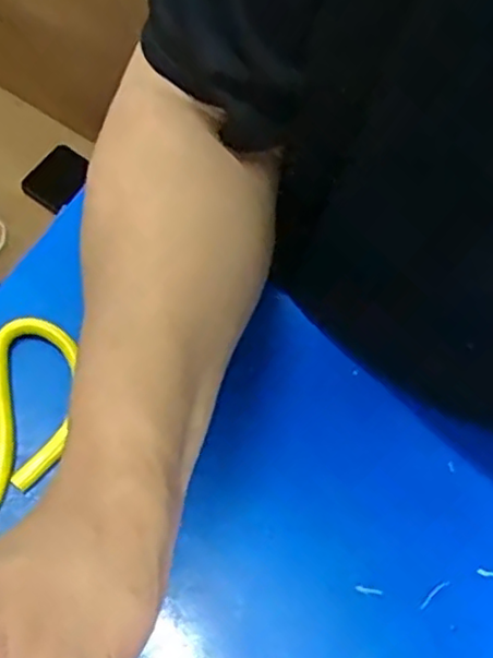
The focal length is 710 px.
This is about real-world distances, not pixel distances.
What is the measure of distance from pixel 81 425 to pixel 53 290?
0.593ft

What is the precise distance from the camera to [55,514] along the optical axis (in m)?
0.214

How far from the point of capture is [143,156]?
0.321 metres

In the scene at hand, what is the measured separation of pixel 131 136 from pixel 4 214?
644 mm

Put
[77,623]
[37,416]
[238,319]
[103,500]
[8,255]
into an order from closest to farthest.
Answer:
[77,623], [103,500], [238,319], [37,416], [8,255]

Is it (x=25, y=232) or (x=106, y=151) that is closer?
(x=106, y=151)

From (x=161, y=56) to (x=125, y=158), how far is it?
0.054 metres

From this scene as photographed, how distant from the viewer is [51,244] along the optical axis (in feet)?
1.386

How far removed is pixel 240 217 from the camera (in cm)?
34.5

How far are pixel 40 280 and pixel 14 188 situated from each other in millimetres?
573

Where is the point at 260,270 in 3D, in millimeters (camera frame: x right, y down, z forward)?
(6, -27, 351)

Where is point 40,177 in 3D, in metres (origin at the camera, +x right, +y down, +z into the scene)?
(-0.270, -0.194, 0.944)

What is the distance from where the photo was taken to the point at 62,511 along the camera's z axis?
214 mm

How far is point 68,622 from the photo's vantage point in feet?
0.608

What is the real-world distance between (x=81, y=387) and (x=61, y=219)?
19.9 cm

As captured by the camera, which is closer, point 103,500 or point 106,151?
point 103,500

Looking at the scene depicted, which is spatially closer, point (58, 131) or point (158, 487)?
point (158, 487)

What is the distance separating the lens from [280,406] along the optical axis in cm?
42.3

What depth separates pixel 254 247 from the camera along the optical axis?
0.350 metres

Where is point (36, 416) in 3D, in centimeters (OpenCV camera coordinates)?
(-11.5, 4.8, 37.7)

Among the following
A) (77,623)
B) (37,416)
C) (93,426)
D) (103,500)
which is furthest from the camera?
(37,416)

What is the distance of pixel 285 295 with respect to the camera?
1.368ft

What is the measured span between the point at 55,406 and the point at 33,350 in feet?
0.113
